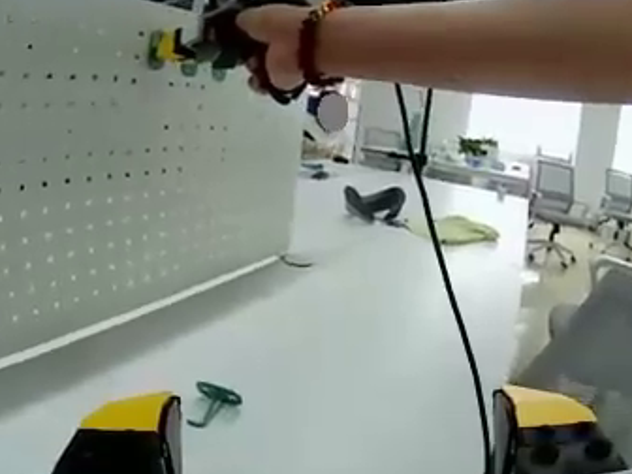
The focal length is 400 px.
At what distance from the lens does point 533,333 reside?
208.3 centimetres

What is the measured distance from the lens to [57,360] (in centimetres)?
34.3

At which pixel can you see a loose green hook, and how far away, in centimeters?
(213, 401), 33.9 centimeters

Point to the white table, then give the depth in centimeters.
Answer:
(341,350), 45.5 centimeters

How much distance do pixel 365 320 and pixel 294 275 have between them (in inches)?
6.68

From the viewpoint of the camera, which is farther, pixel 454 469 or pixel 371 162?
pixel 371 162

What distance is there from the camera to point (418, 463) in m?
0.29

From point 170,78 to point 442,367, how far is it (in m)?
0.46

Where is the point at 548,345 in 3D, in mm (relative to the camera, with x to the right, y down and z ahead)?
(242, 118, 357)

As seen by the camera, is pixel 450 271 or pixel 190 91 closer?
pixel 190 91

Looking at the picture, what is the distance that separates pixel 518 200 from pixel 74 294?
1.87 metres

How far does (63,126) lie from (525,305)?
2.78 m

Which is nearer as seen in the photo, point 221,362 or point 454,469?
point 454,469

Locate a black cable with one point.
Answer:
[441,256]

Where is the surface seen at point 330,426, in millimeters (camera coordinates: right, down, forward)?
(11, 171, 332)

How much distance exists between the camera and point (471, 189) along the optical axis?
6.266ft

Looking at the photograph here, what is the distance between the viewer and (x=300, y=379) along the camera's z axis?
39.7 centimetres

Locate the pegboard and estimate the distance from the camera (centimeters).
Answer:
(2, 164), 27.3 centimeters

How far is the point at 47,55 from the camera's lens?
278mm

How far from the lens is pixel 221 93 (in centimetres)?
49.0

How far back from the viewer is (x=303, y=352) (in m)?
0.45
